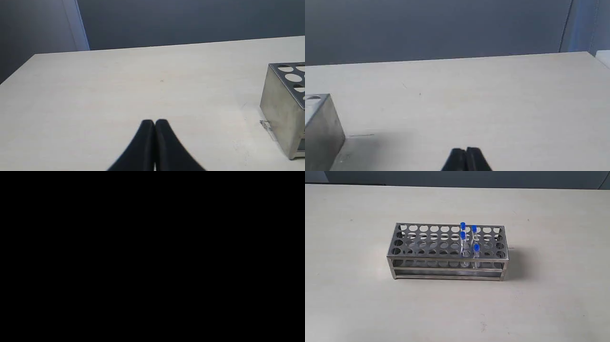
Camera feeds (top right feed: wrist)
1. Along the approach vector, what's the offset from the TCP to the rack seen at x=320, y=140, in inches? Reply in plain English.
The rack seen at x=320, y=140 is 7.8 inches ahead.
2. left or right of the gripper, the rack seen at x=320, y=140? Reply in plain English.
Left, I think.
